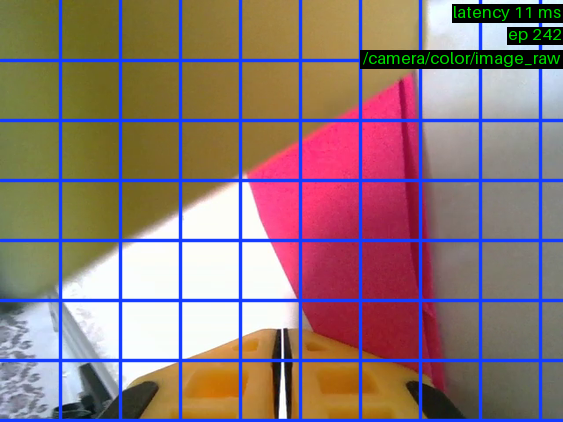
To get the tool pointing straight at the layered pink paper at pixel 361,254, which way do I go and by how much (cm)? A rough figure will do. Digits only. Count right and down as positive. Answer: [2, -3]
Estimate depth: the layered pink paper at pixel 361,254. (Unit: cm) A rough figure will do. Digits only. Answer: 7
